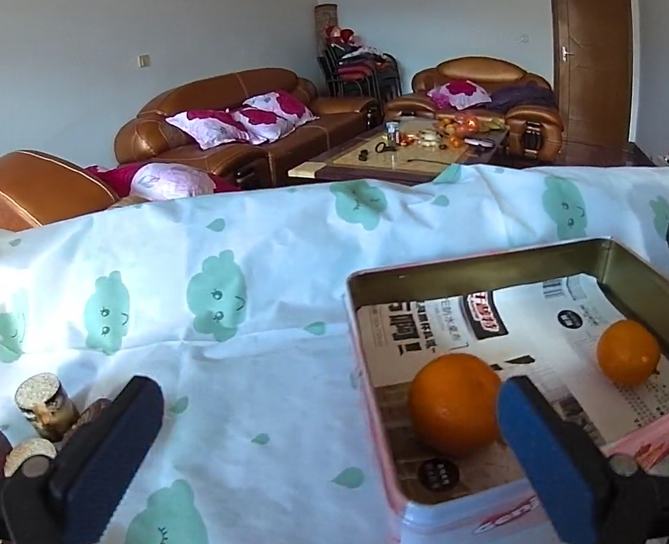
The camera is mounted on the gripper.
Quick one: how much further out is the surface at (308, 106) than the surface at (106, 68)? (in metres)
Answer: Approximately 1.35 meters.
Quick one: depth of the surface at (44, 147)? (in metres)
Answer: Approximately 1.85 meters.
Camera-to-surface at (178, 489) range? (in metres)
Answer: Approximately 0.16 meters.
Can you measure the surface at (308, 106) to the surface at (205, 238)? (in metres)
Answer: Approximately 3.49 meters.
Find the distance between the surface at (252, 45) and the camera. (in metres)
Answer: Approximately 3.25 meters.
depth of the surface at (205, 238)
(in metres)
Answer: Approximately 0.29 meters.
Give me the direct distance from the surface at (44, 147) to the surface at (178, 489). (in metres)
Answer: Approximately 2.50 meters.
